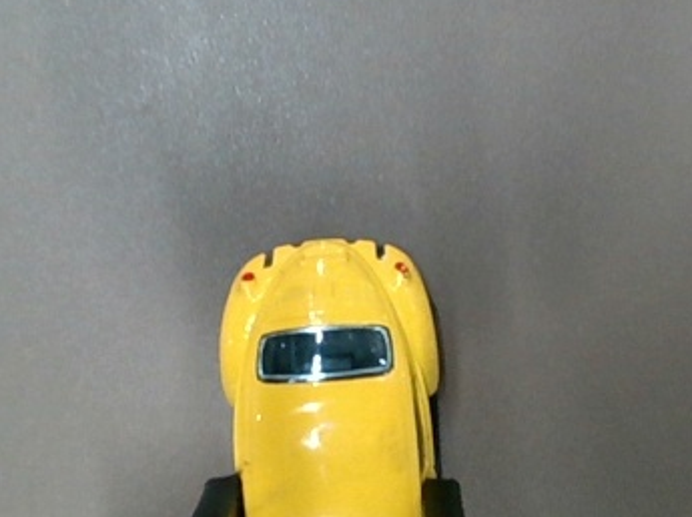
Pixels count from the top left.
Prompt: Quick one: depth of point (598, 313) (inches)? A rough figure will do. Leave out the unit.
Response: 7

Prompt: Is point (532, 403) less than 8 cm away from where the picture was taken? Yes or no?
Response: No.

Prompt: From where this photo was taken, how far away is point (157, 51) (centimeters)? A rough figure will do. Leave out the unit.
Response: 18

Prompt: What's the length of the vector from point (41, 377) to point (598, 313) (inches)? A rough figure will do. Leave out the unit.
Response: 5

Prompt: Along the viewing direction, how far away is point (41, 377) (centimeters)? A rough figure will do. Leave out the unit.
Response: 18

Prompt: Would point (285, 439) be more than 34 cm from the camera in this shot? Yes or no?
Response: No.

